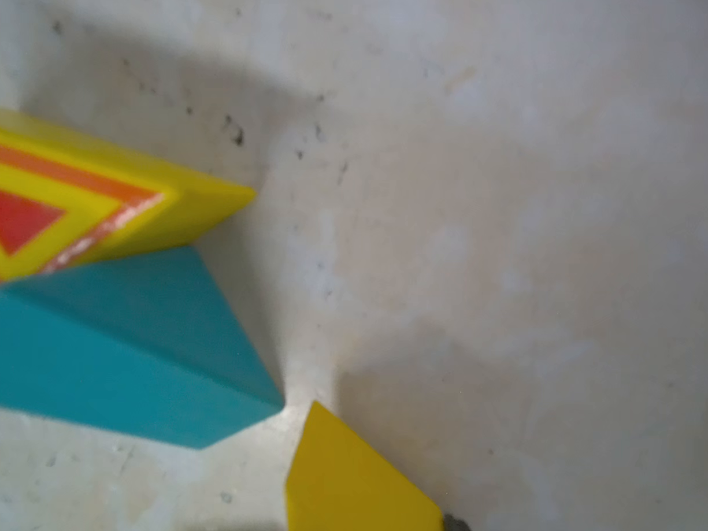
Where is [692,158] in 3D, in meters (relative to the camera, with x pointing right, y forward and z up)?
(0.061, 0.068, 0.018)

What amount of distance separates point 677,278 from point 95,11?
123 mm

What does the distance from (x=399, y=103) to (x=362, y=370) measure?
0.05 m

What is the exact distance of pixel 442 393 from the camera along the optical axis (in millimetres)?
84

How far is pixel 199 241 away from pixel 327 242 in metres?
0.03

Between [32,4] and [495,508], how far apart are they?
5.53 inches

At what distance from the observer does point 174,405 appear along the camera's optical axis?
0.07 metres

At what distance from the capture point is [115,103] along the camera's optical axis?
0.09m

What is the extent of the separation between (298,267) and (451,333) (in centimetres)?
3.6

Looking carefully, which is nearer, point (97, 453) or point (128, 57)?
point (128, 57)

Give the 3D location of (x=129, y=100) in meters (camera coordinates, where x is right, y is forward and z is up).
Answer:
(-0.045, 0.086, 0.031)

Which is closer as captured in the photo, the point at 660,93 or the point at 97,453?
the point at 660,93

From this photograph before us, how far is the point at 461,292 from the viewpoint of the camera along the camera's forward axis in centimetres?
8.0

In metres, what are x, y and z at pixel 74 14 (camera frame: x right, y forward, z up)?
(-0.054, 0.086, 0.045)

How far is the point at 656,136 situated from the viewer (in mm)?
69

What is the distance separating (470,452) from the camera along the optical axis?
3.36 inches

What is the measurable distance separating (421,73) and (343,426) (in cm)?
7.0

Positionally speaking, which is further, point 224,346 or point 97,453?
point 97,453

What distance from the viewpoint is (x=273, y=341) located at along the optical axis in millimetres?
90

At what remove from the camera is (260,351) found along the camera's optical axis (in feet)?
0.30

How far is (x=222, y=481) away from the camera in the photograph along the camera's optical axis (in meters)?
0.10
